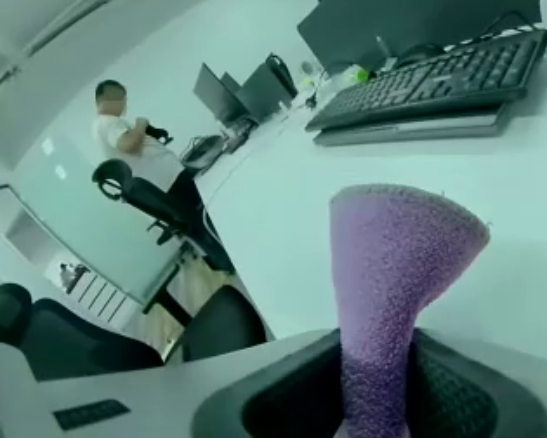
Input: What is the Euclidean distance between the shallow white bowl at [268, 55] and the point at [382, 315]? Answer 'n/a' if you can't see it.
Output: n/a
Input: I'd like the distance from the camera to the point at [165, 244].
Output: Around 360.2 cm.
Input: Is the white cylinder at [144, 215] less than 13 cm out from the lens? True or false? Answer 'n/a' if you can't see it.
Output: n/a
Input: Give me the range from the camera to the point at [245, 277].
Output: Around 35.3 cm.
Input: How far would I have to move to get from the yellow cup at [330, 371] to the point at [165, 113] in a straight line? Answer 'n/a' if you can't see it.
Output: n/a
